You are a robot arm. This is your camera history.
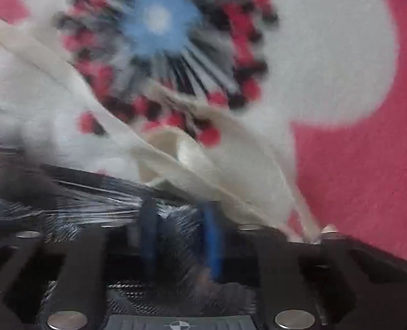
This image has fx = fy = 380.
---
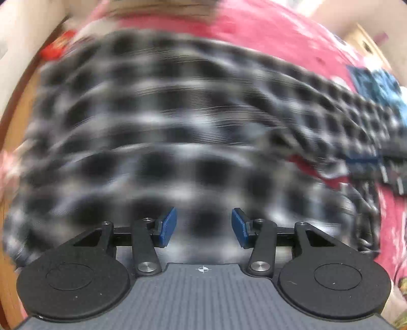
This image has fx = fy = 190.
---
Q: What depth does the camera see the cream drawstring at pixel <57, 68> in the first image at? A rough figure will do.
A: 20 cm
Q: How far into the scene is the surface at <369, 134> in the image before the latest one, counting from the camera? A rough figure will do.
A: 18 cm
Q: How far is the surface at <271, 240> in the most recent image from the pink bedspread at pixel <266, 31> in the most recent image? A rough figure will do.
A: 54 cm
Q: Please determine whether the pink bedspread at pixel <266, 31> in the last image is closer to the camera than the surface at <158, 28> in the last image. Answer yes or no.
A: no
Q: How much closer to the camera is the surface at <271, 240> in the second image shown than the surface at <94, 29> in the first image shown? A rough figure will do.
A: 12 cm
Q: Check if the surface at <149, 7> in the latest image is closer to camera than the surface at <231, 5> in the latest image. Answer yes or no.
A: yes
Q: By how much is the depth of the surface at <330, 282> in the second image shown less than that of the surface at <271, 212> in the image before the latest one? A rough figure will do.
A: 14 cm
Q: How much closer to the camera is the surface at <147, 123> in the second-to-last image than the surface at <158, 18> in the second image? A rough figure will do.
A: 10 cm
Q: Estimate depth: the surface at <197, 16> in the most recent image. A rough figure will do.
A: 31 cm
